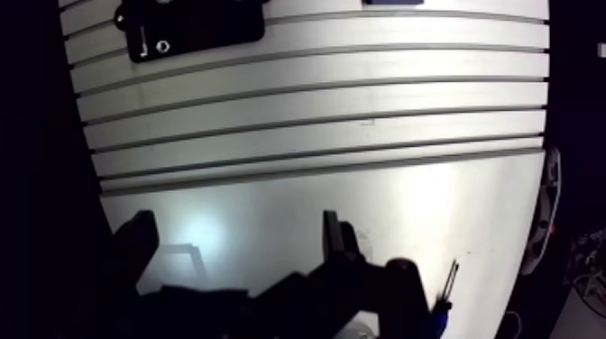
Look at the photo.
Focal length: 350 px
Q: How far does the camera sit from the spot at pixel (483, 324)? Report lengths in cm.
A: 68.0 cm
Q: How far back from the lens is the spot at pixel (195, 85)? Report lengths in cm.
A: 47.3 cm
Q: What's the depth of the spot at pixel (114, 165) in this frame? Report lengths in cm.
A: 52.2 cm
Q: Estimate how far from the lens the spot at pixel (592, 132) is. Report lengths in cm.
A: 147.1 cm
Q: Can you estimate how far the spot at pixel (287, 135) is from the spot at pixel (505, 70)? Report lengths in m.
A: 0.366 m
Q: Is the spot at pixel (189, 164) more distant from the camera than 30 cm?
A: yes
